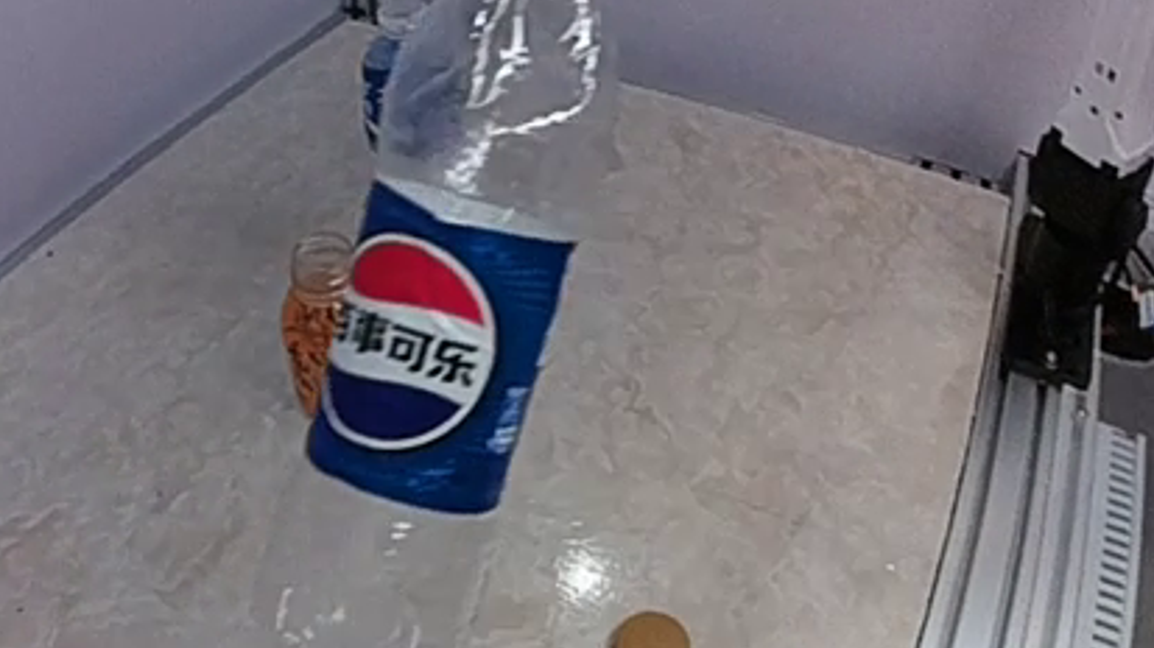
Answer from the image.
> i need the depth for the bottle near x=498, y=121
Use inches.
Seen from the camera, the bottle near x=498, y=121 lies at a depth of 9.1 in.
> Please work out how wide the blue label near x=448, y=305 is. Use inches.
The width across the blue label near x=448, y=305 works out to 2.0 in.
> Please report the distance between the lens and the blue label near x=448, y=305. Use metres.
The blue label near x=448, y=305 sits 0.239 m from the camera.
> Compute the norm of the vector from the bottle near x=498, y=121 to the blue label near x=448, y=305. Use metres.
Going straight from the bottle near x=498, y=121 to the blue label near x=448, y=305 covers 0.046 m.
